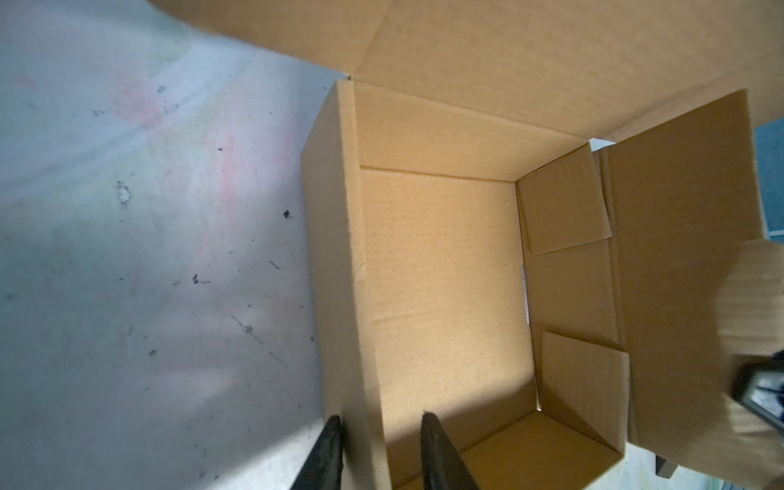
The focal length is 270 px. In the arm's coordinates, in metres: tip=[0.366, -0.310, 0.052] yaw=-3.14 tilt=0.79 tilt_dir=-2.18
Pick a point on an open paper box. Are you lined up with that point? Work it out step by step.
Open paper box: at (441, 276)
Going straight down, the gripper lands at: (345, 391)
Gap right in the image ≈ 0.058 m
Gap up in the image ≈ 0.052 m
Image right, in the arm's axes = (cos(yaw), sin(yaw)) = (cos(-3.14), sin(-3.14)) = (-1.000, -0.002)
Image up, in the arm's axes = (-sin(yaw), cos(yaw)) = (0.002, -1.000)
Move = gap right × image right + gap up × image up = 0.058 × (-1.000, -0.002) + 0.052 × (0.002, -1.000) = (-0.058, -0.052) m
Goal = tip + move = (0.366, -0.310) + (-0.058, -0.052) = (0.308, -0.362) m
Distance to move = √((-0.058)² + (-0.052)²) = 0.078 m
Lined up (within 0.02 m)? 0.078 ≥ 0.02, so no
